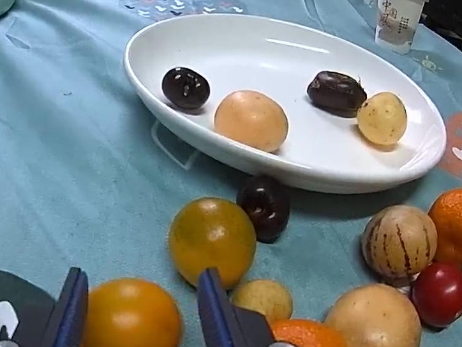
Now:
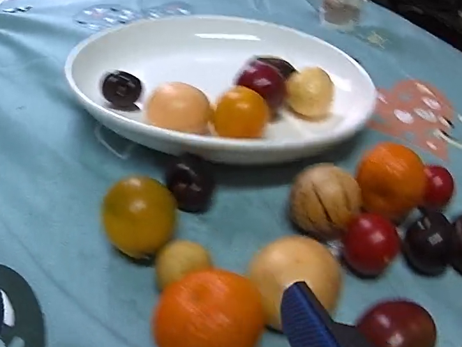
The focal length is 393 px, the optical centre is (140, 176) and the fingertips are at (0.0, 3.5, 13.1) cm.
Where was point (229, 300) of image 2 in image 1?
out of view
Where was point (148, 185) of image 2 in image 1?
[226, 208]
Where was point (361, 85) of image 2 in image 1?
[432, 119]
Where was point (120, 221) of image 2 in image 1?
[197, 249]
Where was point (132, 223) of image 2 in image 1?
[210, 253]
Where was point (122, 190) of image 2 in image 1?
[198, 212]
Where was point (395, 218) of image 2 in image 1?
out of view
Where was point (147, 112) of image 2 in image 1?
[216, 119]
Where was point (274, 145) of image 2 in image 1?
[350, 175]
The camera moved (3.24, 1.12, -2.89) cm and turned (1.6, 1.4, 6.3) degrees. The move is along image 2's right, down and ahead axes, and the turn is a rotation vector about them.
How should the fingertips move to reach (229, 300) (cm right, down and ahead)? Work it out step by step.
Same point in image 1: out of view, so can't triangulate
Estimated depth ≈ 14.1 cm
Right of the camera ≈ 3.4 cm
Down from the camera ≈ 4.7 cm
From the fingertips = (right, down, depth) - fingertips = (3.4, 4.7, 14.1) - (0.0, 3.5, 13.1) = (3.4, 1.2, 1.0) cm
Between the fingers? maybe
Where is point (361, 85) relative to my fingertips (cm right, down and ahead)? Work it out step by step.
Same point in image 1: (432, 119)
Lens distortion: too large to triangulate
Estimated depth ≈ 28.5 cm
Right of the camera ≈ 18.5 cm
Down from the camera ≈ -7.6 cm
From the fingertips = (right, down, depth) - fingertips = (18.5, -7.6, 28.5) - (0.0, 3.5, 13.1) = (18.5, -11.1, 15.4) cm
Between the fingers? no
